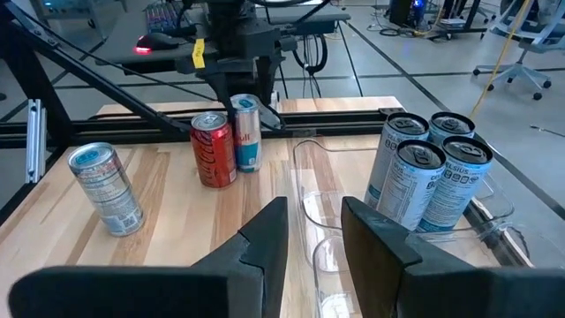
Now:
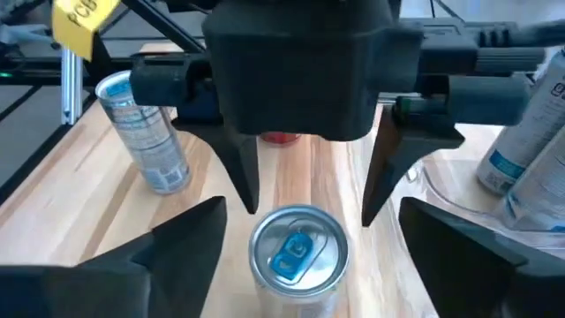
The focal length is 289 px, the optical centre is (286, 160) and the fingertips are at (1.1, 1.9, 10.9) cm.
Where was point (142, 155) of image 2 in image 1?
[103, 206]
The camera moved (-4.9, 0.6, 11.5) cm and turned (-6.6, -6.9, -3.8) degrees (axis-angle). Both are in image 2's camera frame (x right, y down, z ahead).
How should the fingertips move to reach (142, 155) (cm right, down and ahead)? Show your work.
In image 1: (103, 206)
Lens distortion: small
Corrected for the turn = (103, 206) rotated by (6.6, 6.9, 3.8) degrees = (149, 160)
Parallax in x = 149 - 142 = 7 px, too small to triangulate
Depth by eye ≈ 29.9 cm
Right of the camera ≈ -15.1 cm
Down from the camera ≈ -0.5 cm
Offset = (right, down, depth) - fingertips = (-15.1, -0.5, 29.9) - (1.1, 1.9, 10.9) = (-16.2, -2.4, 19.0) cm
Would the fingertips close on that exact spot? no
